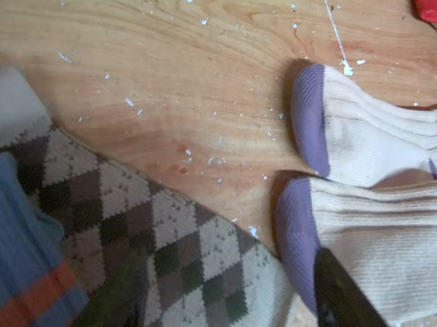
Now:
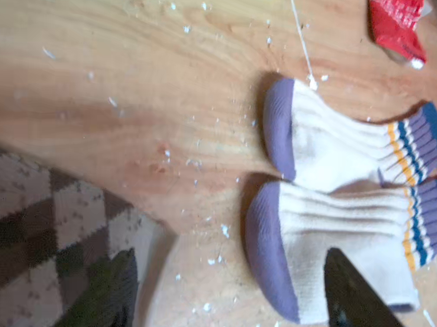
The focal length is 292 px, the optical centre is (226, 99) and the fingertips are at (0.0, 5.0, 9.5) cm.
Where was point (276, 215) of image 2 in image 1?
[308, 213]
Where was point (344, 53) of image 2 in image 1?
[383, 33]
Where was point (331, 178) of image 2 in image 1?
[373, 172]
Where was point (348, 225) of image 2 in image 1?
[397, 219]
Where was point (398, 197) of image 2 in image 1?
out of view
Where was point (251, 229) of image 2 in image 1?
[280, 229]
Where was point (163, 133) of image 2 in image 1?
[183, 132]
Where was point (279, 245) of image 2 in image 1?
[315, 246]
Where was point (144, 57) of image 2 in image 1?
[160, 54]
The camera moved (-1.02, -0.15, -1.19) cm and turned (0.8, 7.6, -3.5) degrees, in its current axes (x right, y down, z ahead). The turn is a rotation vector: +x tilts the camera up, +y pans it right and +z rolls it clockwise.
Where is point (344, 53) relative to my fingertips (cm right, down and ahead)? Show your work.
In image 1: (383, 33)
Lens distortion: small
With the camera's turn undone = (383, 33) rotated by (-0.8, -7.6, 3.5) degrees = (339, 49)
Parallax in x = 339 − 344 = -5 px, too small to triangulate
Depth by eye ≈ 31.3 cm
Right of the camera ≈ 12.7 cm
Down from the camera ≈ -4.6 cm
From the fingertips = (right, down, depth) − fingertips = (12.7, -4.6, 31.3) − (0.0, 5.0, 9.5) = (12.7, -9.6, 21.8) cm
Would closing now pinch that exact spot? no
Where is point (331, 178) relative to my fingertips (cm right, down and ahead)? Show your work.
In image 1: (373, 172)
Lens distortion: small
With the camera's turn undone = (373, 172) rotated by (-0.8, -7.6, 3.5) degrees = (323, 180)
Parallax in x = 323 − 331 = -8 px, too small to triangulate
Depth by eye ≈ 23.0 cm
Right of the camera ≈ 8.3 cm
Down from the camera ≈ 5.9 cm
From the fingertips = (right, down, depth) − fingertips = (8.3, 5.9, 23.0) − (0.0, 5.0, 9.5) = (8.3, 0.9, 13.5) cm
Would closing now pinch that exact spot? no
